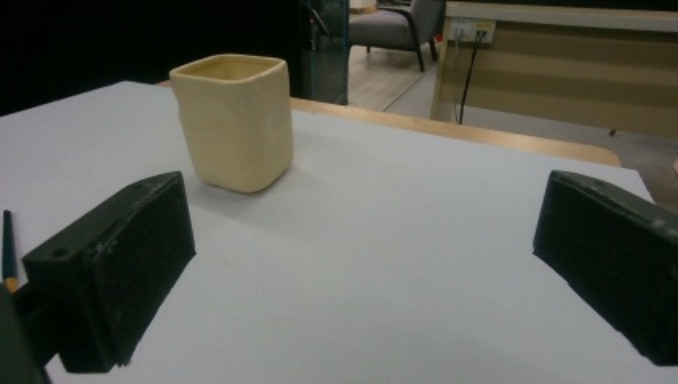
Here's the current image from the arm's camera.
How far back from the lens is the spot at (255, 98)? Give it in cm. Round it. Number only.
=> 29
At what distance from the camera does the spot at (299, 72) appear? Give it in cm. Round it. Number only.
=> 165
At which pixel can you see a grey chair, and how far away, in cm? If something is missing from the image, reply "not visible".
=> (395, 20), 325 centimeters
